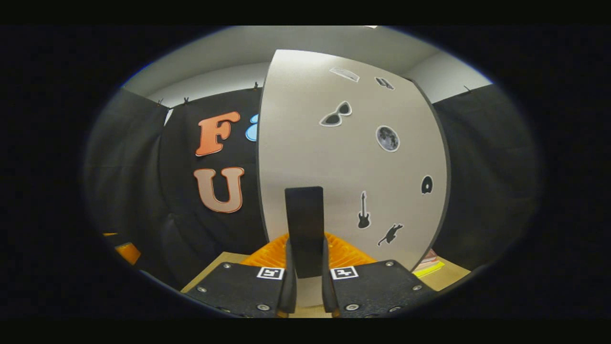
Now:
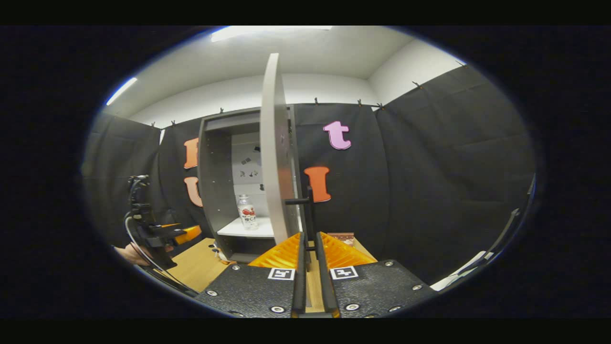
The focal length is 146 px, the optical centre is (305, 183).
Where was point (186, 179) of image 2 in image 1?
[197, 172]
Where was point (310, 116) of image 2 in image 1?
hidden
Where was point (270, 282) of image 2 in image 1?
on the gripper
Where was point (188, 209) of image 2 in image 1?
[197, 214]
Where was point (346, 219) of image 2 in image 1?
hidden
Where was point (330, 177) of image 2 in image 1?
hidden
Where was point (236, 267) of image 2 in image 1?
on the gripper
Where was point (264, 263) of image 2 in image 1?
on the gripper
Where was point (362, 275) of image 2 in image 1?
on the gripper
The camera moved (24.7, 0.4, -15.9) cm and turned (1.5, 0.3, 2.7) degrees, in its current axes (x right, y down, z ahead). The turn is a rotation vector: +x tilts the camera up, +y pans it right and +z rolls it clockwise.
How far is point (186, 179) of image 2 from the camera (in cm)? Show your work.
In image 1: (197, 172)
Lens distortion: too large to triangulate
Depth ≈ 77.9 cm
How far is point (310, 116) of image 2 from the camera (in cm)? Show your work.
In image 1: hidden, so can't triangulate
Depth ≈ 112.9 cm
